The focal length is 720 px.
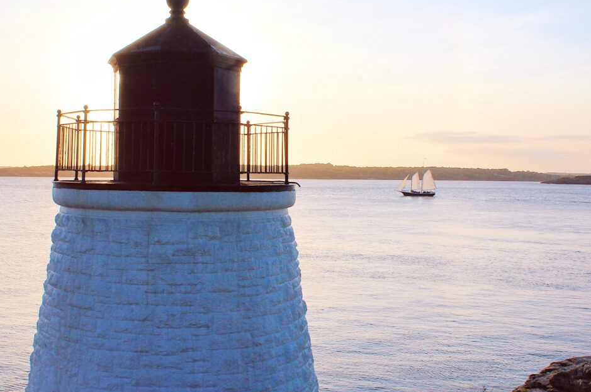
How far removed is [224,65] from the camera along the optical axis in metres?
8.38

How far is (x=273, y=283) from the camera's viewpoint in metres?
8.40

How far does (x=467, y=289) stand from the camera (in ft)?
101

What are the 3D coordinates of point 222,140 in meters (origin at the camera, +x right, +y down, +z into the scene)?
(-0.86, -0.65, 8.46)

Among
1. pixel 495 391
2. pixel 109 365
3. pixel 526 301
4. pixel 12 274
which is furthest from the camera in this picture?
pixel 12 274

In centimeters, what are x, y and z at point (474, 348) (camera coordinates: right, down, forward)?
(516, 441, 2114)

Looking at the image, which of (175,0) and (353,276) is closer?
(175,0)

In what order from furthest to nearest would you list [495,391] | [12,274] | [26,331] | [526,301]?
1. [12,274]
2. [526,301]
3. [26,331]
4. [495,391]

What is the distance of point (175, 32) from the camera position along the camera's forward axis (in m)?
8.30

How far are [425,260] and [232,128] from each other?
32488 mm

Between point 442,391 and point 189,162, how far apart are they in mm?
11284

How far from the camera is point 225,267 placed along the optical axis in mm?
7972

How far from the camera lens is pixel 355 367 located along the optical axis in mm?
18775

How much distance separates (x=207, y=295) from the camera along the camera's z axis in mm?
7870

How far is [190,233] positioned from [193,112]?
139 cm

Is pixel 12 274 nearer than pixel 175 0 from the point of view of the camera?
No

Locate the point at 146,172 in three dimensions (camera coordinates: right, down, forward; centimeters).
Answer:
(-170, -27, 818)

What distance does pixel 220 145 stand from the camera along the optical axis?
27.7ft

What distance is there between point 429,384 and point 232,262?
1115cm

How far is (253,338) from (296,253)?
1.42 m

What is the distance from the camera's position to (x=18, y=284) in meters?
30.6

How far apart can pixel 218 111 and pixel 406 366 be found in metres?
12.9

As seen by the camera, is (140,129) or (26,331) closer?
(140,129)
